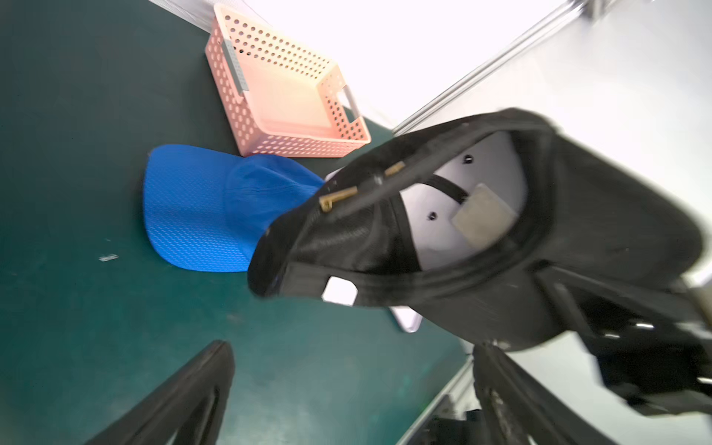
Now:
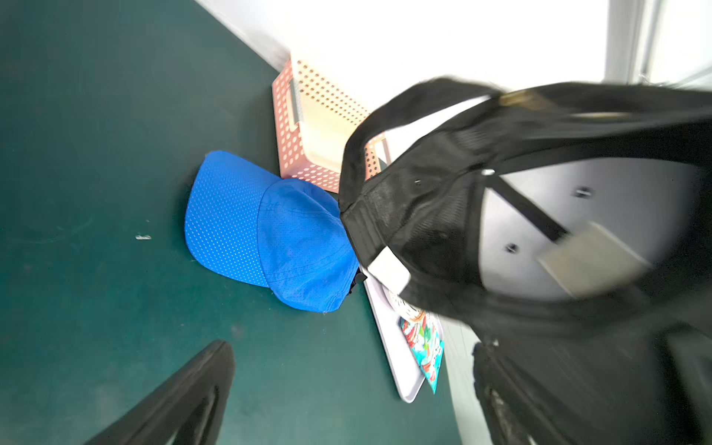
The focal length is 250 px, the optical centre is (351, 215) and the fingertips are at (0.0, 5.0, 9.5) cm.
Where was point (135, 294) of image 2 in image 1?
[119, 314]
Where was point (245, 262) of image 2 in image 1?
[224, 253]
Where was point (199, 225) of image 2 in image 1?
[164, 230]
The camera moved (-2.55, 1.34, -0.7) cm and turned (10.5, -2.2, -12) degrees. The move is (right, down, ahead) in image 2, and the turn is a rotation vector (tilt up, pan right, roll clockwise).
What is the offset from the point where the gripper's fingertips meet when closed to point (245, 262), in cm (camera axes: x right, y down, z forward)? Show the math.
Match in image 1: (224, 253)
Lens distortion: small
Without the rotation = (224, 253) rotated by (-10.5, 2.2, 12) degrees = (222, 273)
Parallax in x = 222 - 245 = -23 px
Pixels from centre = 222 - 351 = -129 px
Depth = (focal length * move right - pixels from centre * move ahead) / parallax = (250 * (-2.55) - (-129) * (-0.7)) / (-23) = (-637.5 - 90.3) / (-23) = -727.8 / (-23) = 31.6 cm
Right of the camera ≈ -13.5 cm
Down from the camera ≈ 5.7 cm
Offset = (right, down, depth) - fingertips = (-13.5, 5.7, 31.6) - (0.0, 5.0, 9.5) = (-13.5, 0.7, 22.1) cm
Would closing now pinch that exact spot? no
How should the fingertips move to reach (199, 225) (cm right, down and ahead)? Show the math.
Match in image 1: (164, 230)
Lens distortion: small
Without the rotation = (164, 230) rotated by (-10.5, 2.2, 12) degrees = (172, 237)
Parallax in x = 172 - 199 = -27 px
Pixels from centre = 172 - 351 = -179 px
Depth = (focal length * move right - pixels from centre * move ahead) / parallax = (250 * (-2.55) - (-179) * (-0.7)) / (-27) = (-637.5 - 125.3) / (-27) = -762.8 / (-27) = 28.3 cm
Right of the camera = (x - centre x) * depth / focal length = (199 - 351) * 28.3 / 250 = -17.2 cm
Down from the camera = (y - centre y) * depth / focal length = (225 - 215) * 28.3 / 250 = 1.1 cm
Offset = (right, down, depth) - fingertips = (-17.2, 1.1, 28.3) - (0.0, 5.0, 9.5) = (-17.2, -3.9, 18.8) cm
Would closing now pinch that exact spot? no
